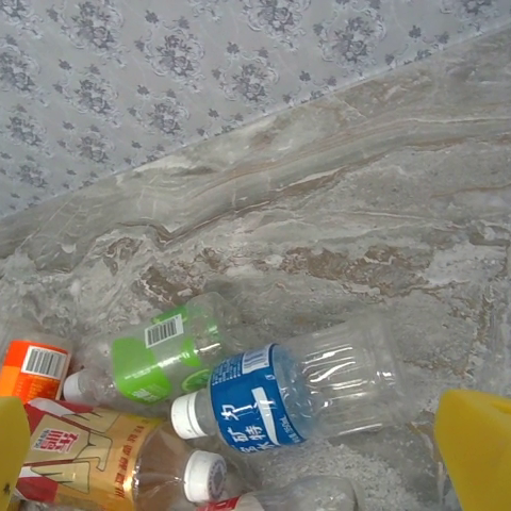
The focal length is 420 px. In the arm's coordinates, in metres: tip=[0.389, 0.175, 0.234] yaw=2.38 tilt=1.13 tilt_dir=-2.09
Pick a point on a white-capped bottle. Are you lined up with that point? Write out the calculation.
White-capped bottle: at (160, 359)
Where the gripper would land if lowered vertically: (397, 500)
Error right in the image ≈ -0.136 m
Error up in the image ≈ 0.094 m
Image right, in the arm's axes = (cos(yaw), sin(yaw)) = (cos(2.38), sin(2.38)) = (-0.724, 0.690)
Image up, in the arm's axes = (-sin(yaw), cos(yaw)) = (-0.690, -0.724)
Move = error right × image right + error up × image up = -0.136 × (-0.724, 0.690) + 0.094 × (-0.690, -0.724) = (0.034, -0.162) m
Target = tip + move = (0.389, 0.175) + (0.034, -0.162) = (0.423, 0.013) m
Distance to move = √(0.034² + (-0.162)²) = 0.166 m
Lined up (within 0.02 m)? 0.166 ≥ 0.02, so no
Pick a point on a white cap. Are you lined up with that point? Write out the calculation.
White cap: at (205, 468)
Where the gripper would land if lowered vertically: (397, 500)
Error right in the image ≈ -0.104 m
Error up in the image ≈ 0.019 m
Image right, in the arm's axes = (cos(yaw), sin(yaw)) = (cos(2.38), sin(2.38)) = (-0.724, 0.690)
Image up, in the arm's axes = (-sin(yaw), cos(yaw)) = (-0.690, -0.724)
Move = error right × image right + error up × image up = -0.104 × (-0.724, 0.690) + 0.019 × (-0.690, -0.724) = (0.062, -0.086) m
Target = tip + move = (0.389, 0.175) + (0.062, -0.086) = (0.451, 0.089) m
Distance to move = √(0.062² + (-0.086)²) = 0.106 m
Lined up (within 0.02 m)? 0.106 ≥ 0.02, so no
